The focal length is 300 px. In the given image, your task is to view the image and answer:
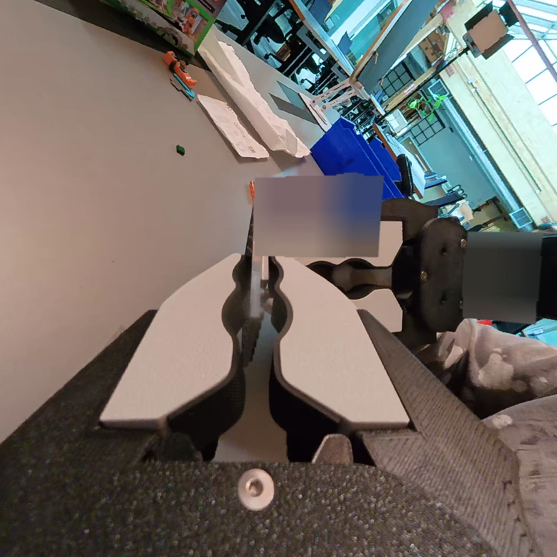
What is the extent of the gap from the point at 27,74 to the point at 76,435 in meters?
0.269

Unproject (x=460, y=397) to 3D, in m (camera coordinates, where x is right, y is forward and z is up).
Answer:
(0.231, 0.405, -0.153)

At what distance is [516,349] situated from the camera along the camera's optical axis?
15.16 inches

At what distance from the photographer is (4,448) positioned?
0.112m

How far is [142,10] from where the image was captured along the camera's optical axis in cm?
36.3

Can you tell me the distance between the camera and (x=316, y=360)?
0.078 meters

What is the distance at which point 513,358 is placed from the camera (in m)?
0.379

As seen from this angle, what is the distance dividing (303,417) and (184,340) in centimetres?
3.6

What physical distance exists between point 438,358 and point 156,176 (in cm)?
38.2

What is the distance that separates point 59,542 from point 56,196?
197 millimetres

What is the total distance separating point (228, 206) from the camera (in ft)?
1.077

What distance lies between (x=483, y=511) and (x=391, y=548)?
20 mm

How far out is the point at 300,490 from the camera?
49 mm

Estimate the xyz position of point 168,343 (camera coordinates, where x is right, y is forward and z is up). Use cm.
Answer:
(-3.0, 7.9, -1.7)

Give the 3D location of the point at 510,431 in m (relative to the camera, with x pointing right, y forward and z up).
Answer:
(0.212, 0.295, -0.141)

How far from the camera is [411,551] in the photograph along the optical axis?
0.144 ft

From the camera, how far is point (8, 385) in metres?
0.122
